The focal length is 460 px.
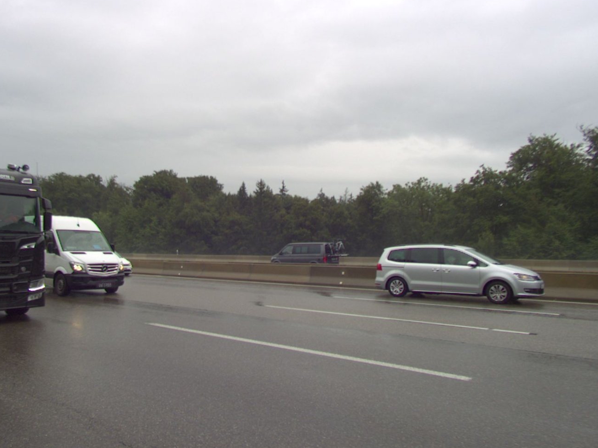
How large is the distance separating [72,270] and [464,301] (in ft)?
38.8

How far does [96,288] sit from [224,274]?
1026 centimetres

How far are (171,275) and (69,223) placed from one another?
37.1 feet

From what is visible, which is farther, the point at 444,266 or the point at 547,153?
the point at 547,153

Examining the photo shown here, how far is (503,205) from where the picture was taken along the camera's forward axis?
69639 millimetres

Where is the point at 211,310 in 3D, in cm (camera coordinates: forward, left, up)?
(1093, 214, -205)

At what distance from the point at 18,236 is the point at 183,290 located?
25.5ft

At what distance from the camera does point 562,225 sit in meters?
64.6

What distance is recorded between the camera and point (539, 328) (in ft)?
29.5

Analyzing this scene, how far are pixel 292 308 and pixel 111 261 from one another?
6.99 meters

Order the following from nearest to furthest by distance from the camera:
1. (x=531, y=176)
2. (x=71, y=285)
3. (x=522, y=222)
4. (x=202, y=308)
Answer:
(x=202, y=308) → (x=71, y=285) → (x=522, y=222) → (x=531, y=176)

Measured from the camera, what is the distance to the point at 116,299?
522 inches

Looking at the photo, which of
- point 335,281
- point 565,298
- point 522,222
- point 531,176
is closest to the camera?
point 565,298

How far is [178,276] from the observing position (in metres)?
25.5

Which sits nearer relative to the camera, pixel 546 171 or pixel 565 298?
pixel 565 298

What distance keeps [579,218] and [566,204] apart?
242 cm

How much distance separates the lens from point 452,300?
1455 centimetres

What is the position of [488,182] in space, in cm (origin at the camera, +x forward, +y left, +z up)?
(7249, -2767, 588)

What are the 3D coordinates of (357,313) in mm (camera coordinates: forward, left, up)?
(10883, -1316, -2019)

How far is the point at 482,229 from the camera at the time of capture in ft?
248

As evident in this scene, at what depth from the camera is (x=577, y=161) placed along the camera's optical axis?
83338mm

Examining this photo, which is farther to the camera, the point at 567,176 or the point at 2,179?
the point at 567,176

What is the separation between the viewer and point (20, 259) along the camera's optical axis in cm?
892
